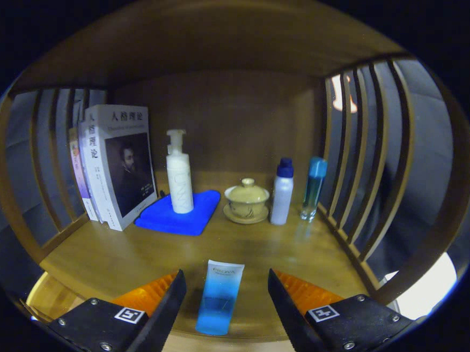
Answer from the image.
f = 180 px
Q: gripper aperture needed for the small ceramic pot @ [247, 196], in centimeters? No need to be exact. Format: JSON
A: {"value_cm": 6}
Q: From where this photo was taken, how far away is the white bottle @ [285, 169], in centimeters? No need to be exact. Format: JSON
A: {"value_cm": 27}
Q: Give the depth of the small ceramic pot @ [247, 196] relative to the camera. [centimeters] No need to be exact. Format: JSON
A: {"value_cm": 29}
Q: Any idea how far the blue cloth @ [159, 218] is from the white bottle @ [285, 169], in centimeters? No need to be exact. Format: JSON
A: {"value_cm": 24}
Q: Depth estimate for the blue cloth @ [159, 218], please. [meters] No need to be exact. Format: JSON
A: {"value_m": 0.30}
